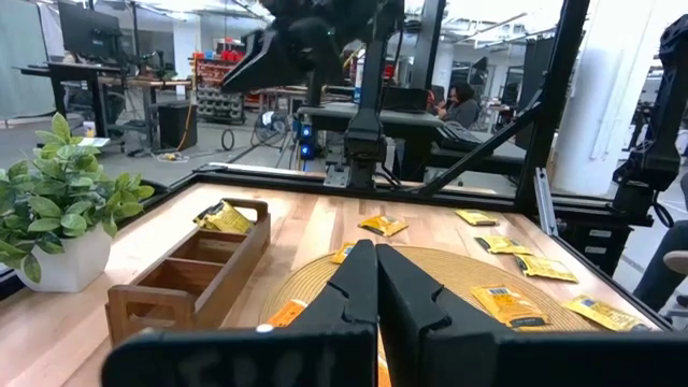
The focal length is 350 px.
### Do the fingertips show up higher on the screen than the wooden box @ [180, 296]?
Yes.

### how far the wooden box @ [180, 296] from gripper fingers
It's 25.2 cm.

